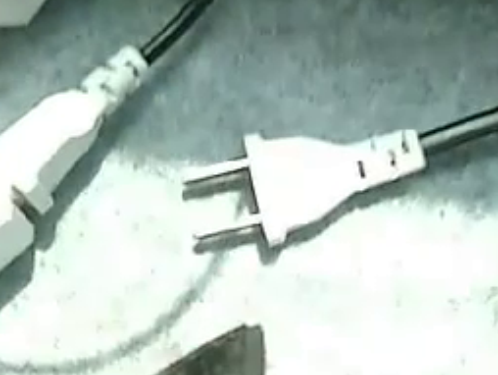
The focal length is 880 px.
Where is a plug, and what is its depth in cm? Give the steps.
Pixel: (304, 177)
Endpoints: (303, 139), (306, 227)
Apparent span = √((306 − 303)² + (227 − 139)²) = 88 px
Real span ≈ 2.1 cm
Distance from the camera = focal length × real span ÷ apparent span = 880 × 2.1 ÷ 88 = 21.0 cm
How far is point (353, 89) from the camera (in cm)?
21.1
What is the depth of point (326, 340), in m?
0.20
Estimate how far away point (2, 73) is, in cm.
20.1
